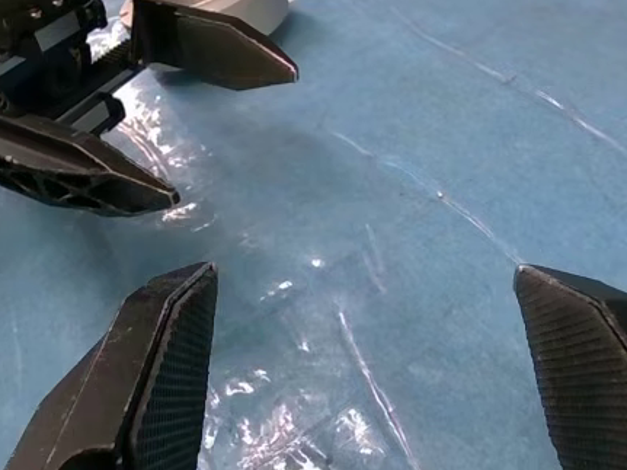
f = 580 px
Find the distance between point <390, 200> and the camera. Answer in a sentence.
Point <390, 200> is at a depth of 8.2 inches.
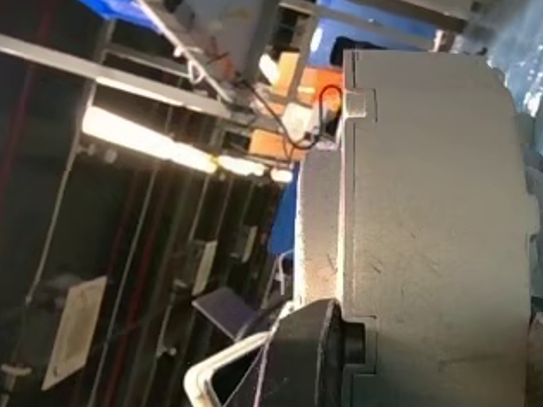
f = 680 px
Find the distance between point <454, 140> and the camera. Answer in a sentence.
Point <454, 140> is at a depth of 3.8 inches.
